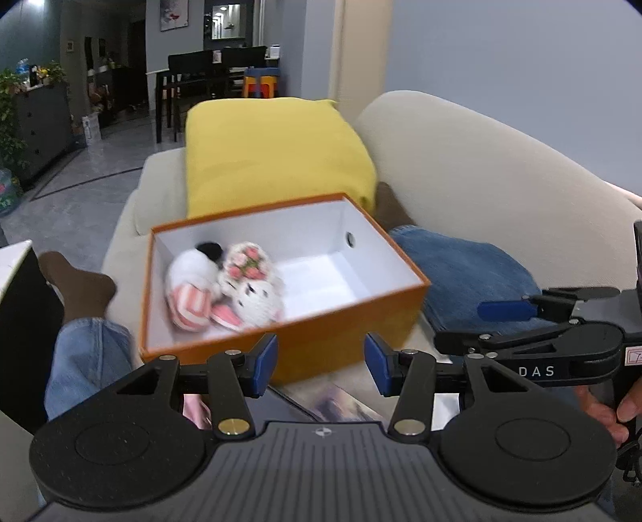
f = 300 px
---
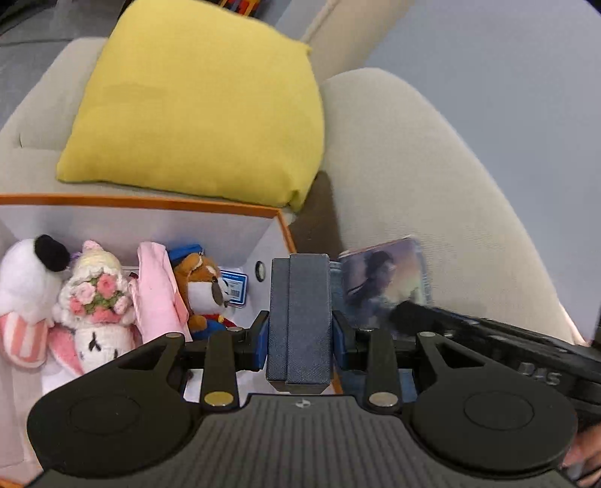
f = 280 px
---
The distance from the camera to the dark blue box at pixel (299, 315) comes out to 0.136 meters.
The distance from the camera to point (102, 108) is 0.249 meters.
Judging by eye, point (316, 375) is 0.122 meters from the camera.
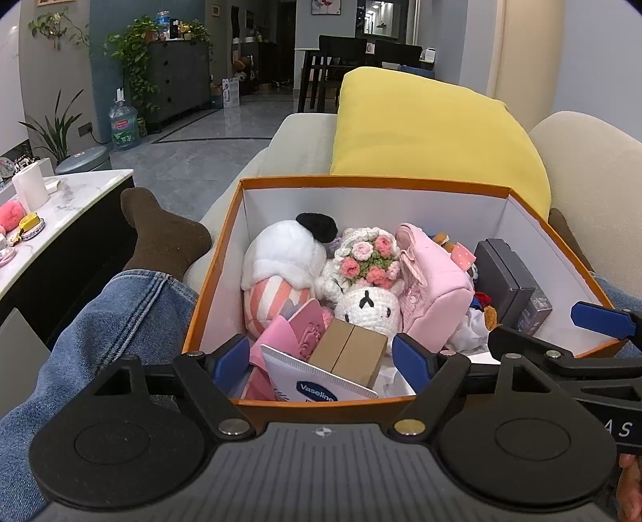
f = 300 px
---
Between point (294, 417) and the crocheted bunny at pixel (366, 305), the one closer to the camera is point (294, 417).
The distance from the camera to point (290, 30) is 3.367 meters.
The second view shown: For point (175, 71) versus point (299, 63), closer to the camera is point (175, 71).
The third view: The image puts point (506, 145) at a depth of 0.437 meters.
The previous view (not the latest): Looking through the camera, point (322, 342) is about 0.129 meters away.
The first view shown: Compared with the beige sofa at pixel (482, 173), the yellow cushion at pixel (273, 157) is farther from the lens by 0.100 meters.
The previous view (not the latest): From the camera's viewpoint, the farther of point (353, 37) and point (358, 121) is point (353, 37).
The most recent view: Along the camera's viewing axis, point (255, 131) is 2.330 meters out.
